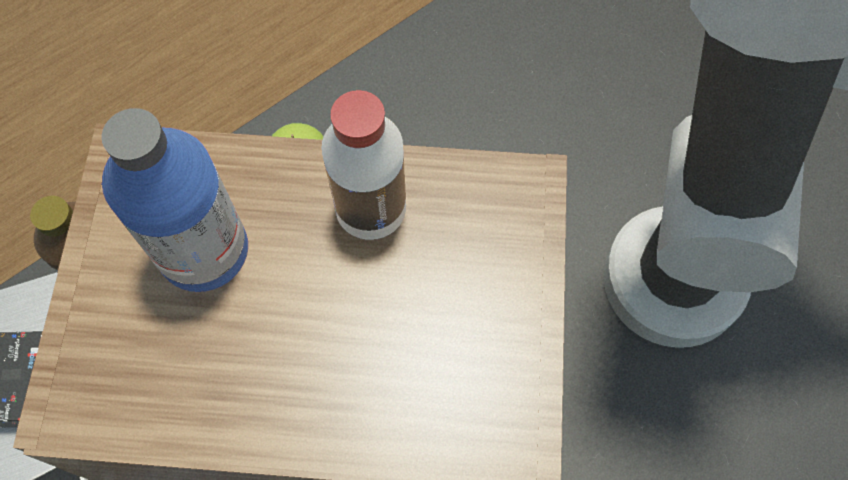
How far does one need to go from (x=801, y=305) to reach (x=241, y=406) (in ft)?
1.74

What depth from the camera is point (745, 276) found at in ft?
2.12

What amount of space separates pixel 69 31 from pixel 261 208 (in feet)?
5.39

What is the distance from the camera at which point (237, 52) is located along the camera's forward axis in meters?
2.00

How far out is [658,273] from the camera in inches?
29.32

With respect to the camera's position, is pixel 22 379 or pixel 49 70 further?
pixel 49 70

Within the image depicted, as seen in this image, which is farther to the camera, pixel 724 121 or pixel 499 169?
pixel 499 169

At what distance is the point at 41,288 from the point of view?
81.7 cm

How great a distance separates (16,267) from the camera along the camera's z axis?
179.5 cm

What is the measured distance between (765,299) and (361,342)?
16.91 inches

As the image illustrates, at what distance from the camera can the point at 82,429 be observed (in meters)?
0.55

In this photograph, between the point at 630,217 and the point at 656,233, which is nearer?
the point at 656,233

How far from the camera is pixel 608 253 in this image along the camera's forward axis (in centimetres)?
81.6

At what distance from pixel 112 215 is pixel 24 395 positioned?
0.800ft

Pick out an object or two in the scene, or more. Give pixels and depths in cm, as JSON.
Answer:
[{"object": "bottle", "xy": [172, 201], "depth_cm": 47.8}]

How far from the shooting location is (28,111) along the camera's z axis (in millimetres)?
1938

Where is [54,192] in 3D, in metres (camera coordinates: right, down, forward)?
(-0.779, -0.100, 1.861)

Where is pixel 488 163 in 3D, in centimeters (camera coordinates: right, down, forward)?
(4.5, -5.4, 61.9)
